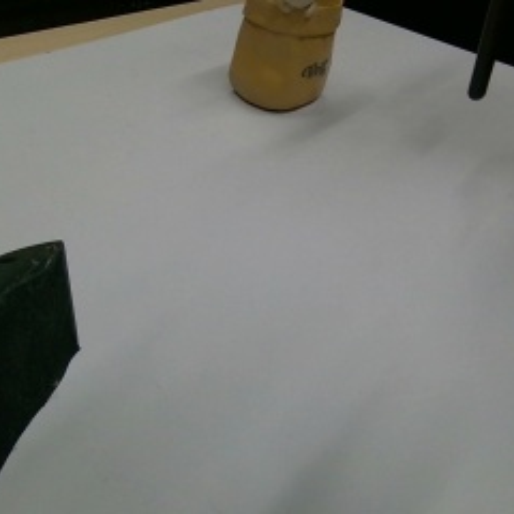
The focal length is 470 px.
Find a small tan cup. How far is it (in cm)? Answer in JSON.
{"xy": [283, 52], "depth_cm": 34.1}
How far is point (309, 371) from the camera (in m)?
0.199
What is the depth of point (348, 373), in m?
0.201
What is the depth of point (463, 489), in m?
0.171
